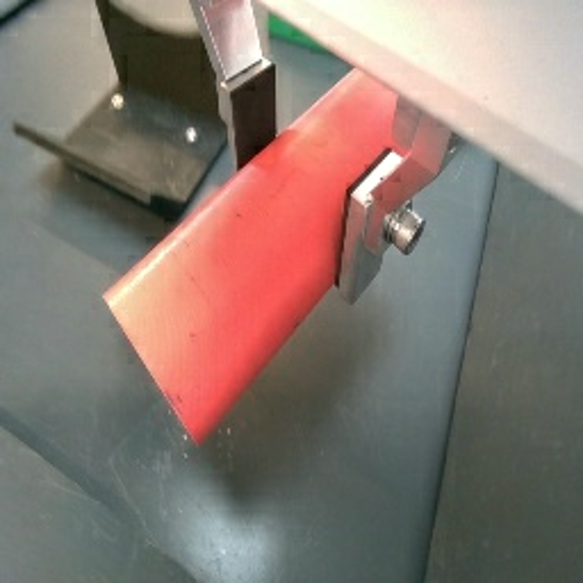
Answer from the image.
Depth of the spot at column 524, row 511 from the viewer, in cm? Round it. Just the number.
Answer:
15
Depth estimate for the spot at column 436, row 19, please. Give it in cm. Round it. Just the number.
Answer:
6
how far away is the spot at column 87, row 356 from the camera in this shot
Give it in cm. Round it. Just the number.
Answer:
22
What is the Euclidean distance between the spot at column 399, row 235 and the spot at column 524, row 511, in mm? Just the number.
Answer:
110
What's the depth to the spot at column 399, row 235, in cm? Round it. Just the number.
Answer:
12
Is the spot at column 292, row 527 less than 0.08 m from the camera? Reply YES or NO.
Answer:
NO
